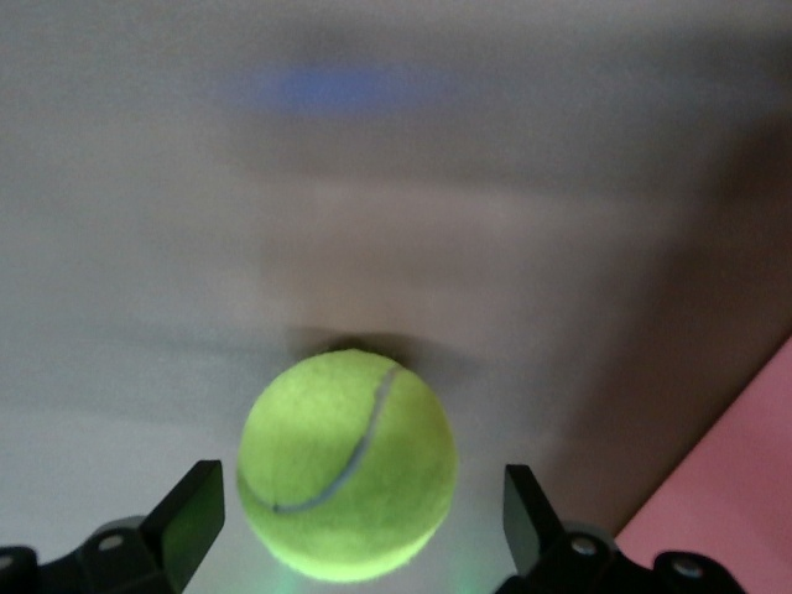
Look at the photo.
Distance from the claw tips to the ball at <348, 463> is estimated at 0.048m.
